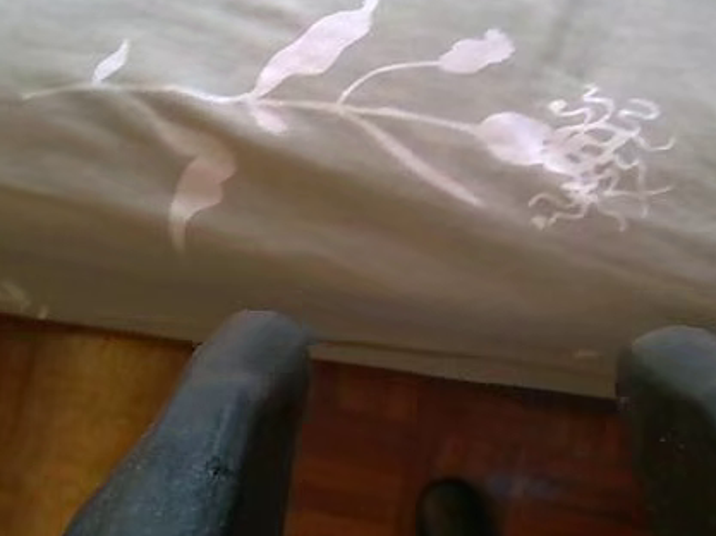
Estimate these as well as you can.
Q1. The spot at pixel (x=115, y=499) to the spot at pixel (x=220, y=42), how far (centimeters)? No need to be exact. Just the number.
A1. 26

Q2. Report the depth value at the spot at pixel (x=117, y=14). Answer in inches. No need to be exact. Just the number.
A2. 12

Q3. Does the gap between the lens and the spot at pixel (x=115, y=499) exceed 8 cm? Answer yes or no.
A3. no

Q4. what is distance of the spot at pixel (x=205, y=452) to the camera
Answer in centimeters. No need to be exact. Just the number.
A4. 6

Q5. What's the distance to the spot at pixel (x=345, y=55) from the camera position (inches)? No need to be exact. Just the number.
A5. 11

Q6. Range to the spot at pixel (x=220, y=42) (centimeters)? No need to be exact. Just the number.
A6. 30

